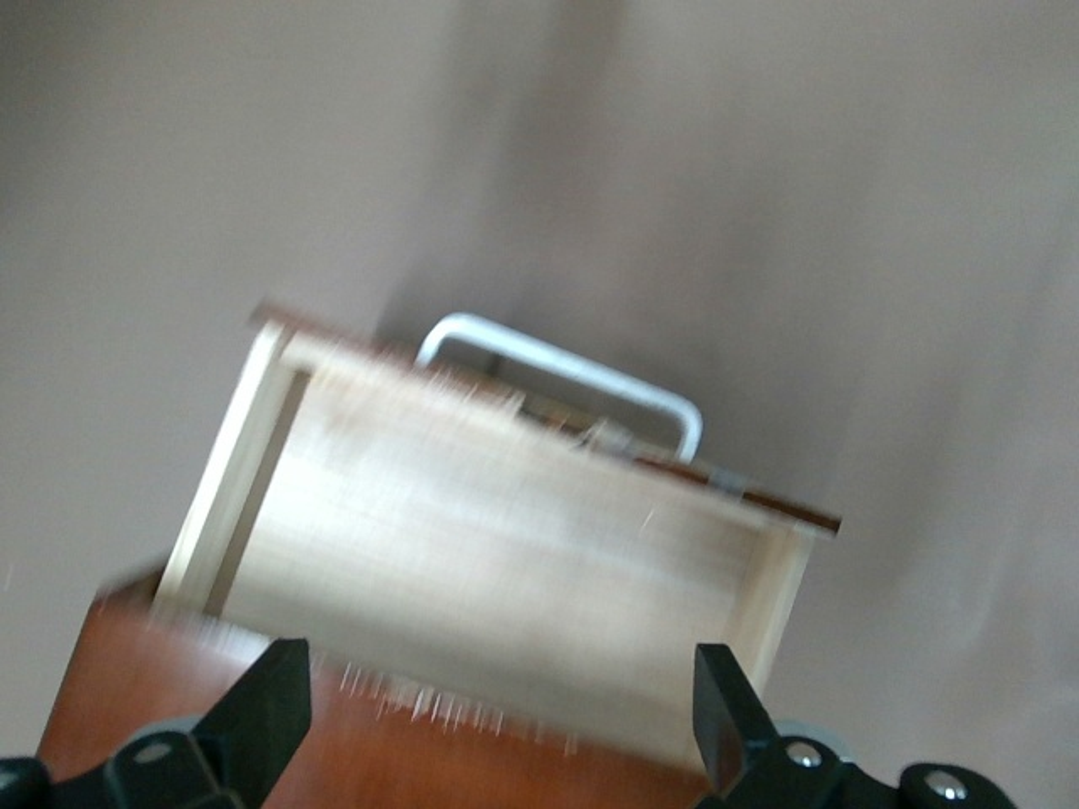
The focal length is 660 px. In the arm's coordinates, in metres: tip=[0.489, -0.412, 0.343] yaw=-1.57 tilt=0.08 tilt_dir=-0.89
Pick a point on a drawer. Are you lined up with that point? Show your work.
Drawer: pixel (506, 558)
Going straight down, the gripper lands at: (505, 498)
Gap right in the picture: about 0.001 m
Gap up in the picture: about -0.035 m
Picture right, in the arm's axes = (cos(yaw), sin(yaw)) = (cos(-1.57), sin(-1.57)) = (0.001, -1.000)
Picture up, in the arm's axes = (-sin(yaw), cos(yaw)) = (1.000, 0.001)
Move = gap right * picture right + gap up * picture up = 0.001 * (0.001, -1.000) + (-0.035) * (1.000, 0.001) = (-0.035, -0.001) m
Goal = tip + move = (0.489, -0.412) + (-0.035, -0.001) = (0.454, -0.413) m
Distance to move = sqrt((-0.035)^2 + (-0.001)^2) = 0.035 m
Lined up (within 0.02 m)? 0.035 >= 0.02, so no
